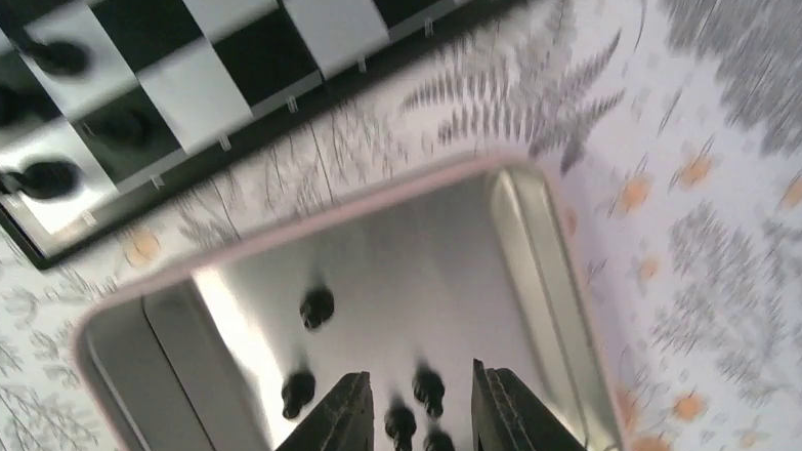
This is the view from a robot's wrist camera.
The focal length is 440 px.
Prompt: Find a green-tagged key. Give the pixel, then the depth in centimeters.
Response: Not found

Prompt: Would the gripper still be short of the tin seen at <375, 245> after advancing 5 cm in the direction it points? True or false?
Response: True

